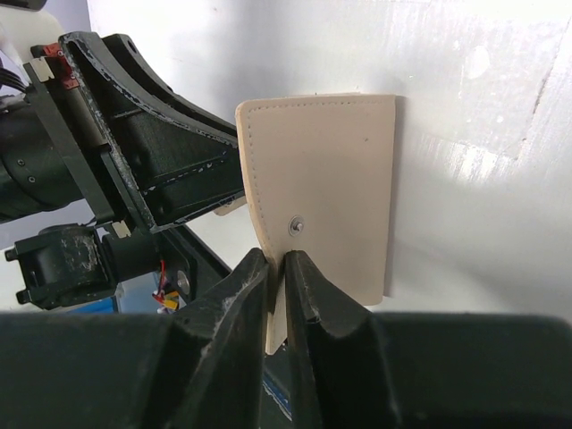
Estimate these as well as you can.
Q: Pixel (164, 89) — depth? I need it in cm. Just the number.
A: 17.6
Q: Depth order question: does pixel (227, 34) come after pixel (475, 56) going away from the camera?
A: yes
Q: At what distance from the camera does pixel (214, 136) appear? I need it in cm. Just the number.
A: 17.1
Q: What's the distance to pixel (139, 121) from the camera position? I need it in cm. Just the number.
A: 16.2
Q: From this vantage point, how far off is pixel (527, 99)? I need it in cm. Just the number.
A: 11.7
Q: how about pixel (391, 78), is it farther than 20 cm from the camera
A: no
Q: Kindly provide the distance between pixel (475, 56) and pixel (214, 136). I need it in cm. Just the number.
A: 11.5
